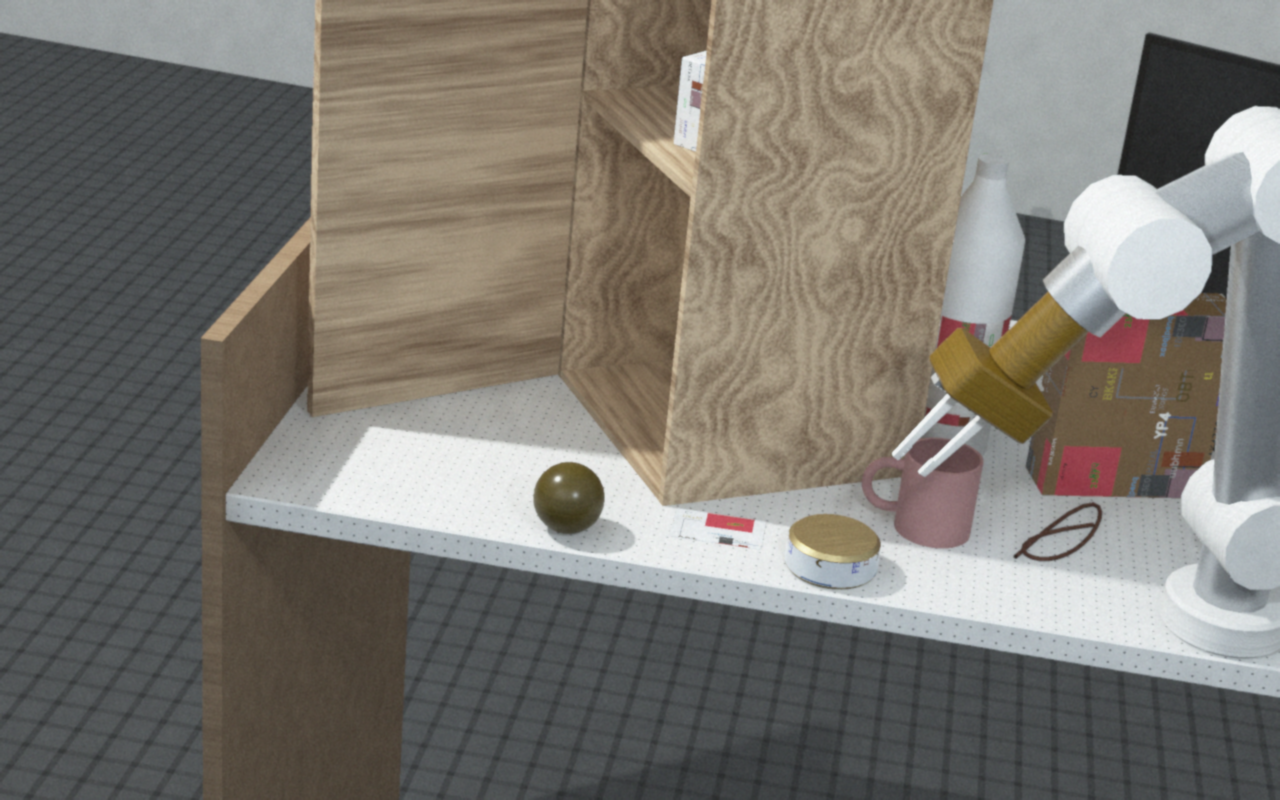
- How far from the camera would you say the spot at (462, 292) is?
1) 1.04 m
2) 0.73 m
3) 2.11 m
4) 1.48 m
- 3) 2.11 m
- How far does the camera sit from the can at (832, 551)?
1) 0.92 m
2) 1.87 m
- 2) 1.87 m
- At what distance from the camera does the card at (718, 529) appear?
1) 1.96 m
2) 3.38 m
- 1) 1.96 m
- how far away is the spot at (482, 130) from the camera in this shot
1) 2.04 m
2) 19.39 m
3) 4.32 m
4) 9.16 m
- 1) 2.04 m
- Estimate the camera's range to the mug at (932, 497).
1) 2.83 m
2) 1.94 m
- 2) 1.94 m
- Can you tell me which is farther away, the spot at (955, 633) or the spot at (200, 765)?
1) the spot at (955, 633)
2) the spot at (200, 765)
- 2) the spot at (200, 765)
